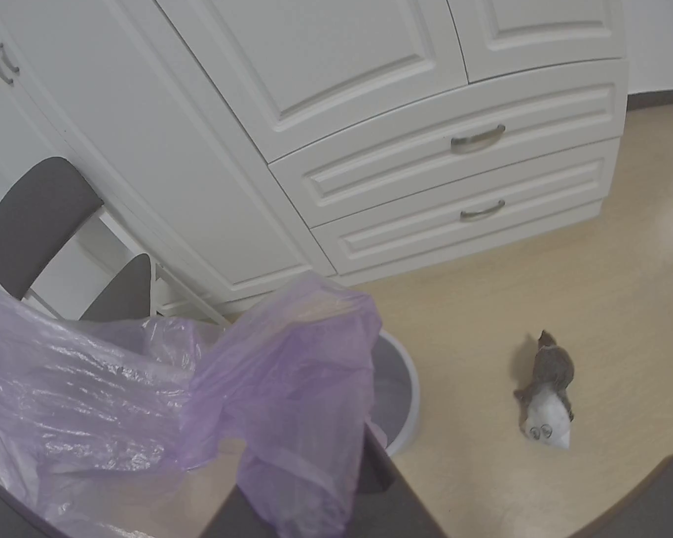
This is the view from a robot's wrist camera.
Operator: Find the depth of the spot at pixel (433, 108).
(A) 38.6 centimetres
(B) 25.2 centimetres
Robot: (A) 38.6 centimetres
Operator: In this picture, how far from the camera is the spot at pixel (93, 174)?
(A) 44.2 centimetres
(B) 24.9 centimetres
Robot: (A) 44.2 centimetres
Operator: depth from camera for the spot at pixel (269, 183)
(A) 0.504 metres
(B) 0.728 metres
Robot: (A) 0.504 metres
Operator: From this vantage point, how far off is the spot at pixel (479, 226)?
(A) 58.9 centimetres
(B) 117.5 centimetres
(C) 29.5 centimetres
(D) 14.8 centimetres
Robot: (A) 58.9 centimetres
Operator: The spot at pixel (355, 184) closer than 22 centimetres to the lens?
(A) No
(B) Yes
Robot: (A) No
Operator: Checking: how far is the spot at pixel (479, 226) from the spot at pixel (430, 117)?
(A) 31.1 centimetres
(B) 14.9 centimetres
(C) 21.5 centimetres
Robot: (A) 31.1 centimetres
